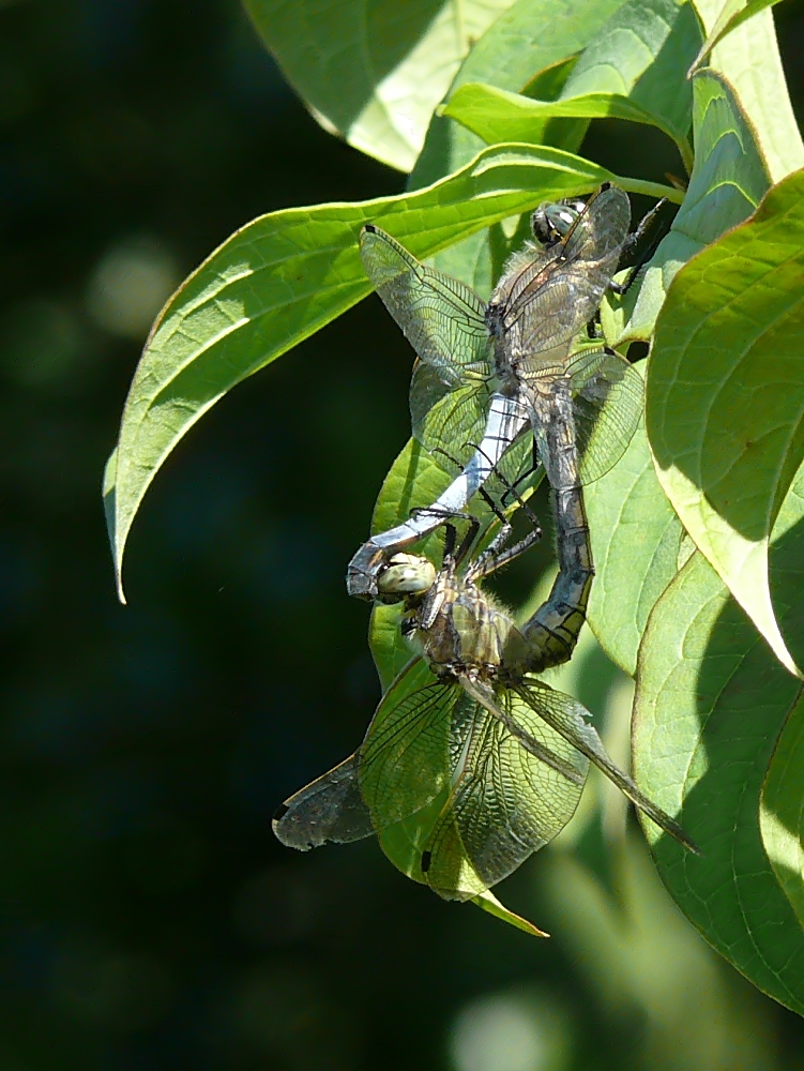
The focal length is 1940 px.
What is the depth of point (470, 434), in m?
0.21
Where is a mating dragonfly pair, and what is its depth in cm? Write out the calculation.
Position in the image: (472, 654)
Edge pixels: (440, 890), (547, 205)
Size in pixels = √((547 − 440)² + (890 − 205)²) = 693 px
Actual size ≈ 7.4 cm
Depth = focal length × actual size ÷ size in pixels = 1940 × 7.4 ÷ 693 = 20.7 cm
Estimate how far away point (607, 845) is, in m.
0.24
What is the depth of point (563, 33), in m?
0.23
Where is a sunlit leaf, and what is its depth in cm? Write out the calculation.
Position in the image: (298, 296)
Edge pixels: (105, 484), (555, 150)
Size in pixels = √((555 − 105)² + (484 − 150)²) = 560 px
Actual size ≈ 5.5 cm
Depth = focal length × actual size ÷ size in pixels = 1940 × 5.5 ÷ 560 = 19.1 cm
